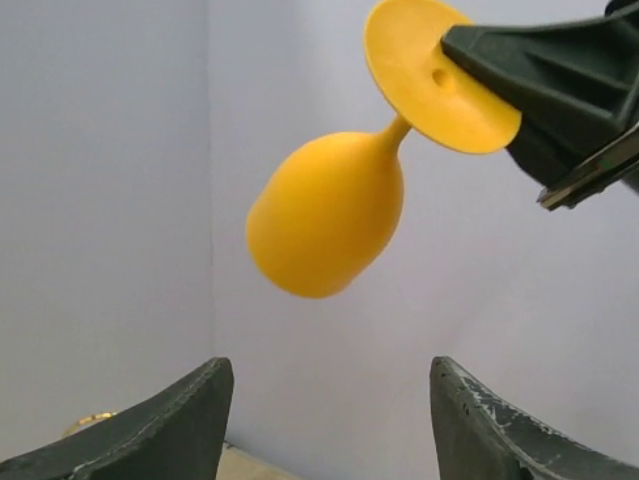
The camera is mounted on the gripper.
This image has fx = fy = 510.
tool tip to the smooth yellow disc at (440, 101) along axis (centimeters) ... 10
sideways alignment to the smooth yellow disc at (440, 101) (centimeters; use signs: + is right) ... 4
